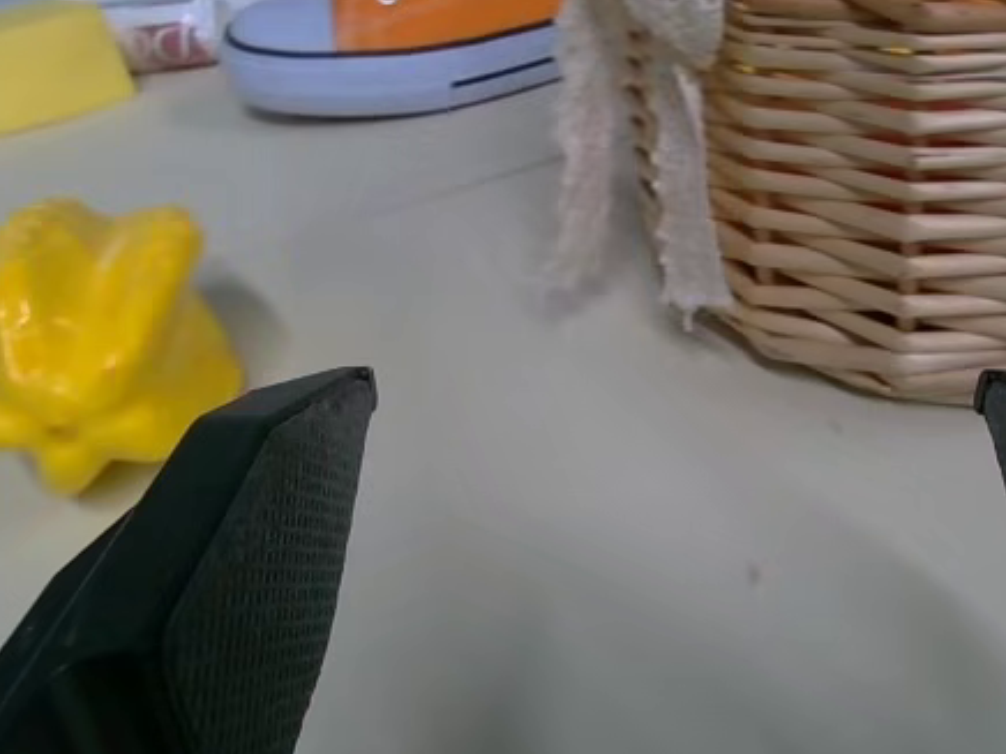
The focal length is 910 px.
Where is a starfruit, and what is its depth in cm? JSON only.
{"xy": [84, 360], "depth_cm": 19.7}
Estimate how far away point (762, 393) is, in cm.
21.6
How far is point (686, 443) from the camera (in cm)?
20.3
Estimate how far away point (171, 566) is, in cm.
6.2
